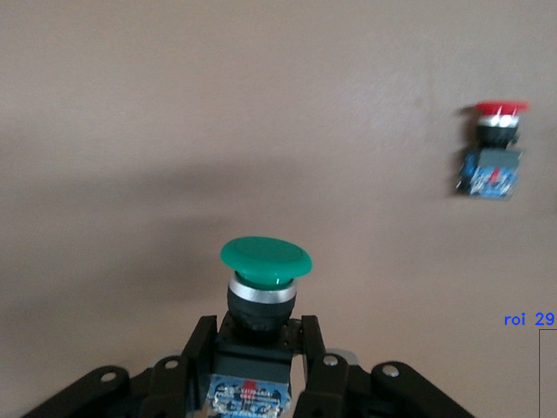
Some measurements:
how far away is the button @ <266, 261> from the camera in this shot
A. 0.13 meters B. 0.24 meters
A.
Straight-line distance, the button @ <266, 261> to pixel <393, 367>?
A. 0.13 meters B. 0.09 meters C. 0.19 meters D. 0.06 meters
D.
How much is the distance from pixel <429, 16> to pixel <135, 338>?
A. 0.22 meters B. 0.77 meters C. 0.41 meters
C.
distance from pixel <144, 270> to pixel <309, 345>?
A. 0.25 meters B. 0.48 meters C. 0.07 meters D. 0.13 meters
A.
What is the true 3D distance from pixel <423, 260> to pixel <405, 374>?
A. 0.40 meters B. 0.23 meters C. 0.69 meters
B.
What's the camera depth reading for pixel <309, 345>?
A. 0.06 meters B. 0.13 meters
B.
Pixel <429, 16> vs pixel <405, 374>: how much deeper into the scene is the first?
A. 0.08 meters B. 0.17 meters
B.
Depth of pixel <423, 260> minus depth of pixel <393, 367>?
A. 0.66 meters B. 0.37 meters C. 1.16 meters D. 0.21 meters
D.
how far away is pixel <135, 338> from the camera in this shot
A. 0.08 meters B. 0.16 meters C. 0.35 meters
C.
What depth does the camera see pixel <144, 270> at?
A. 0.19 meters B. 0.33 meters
B.
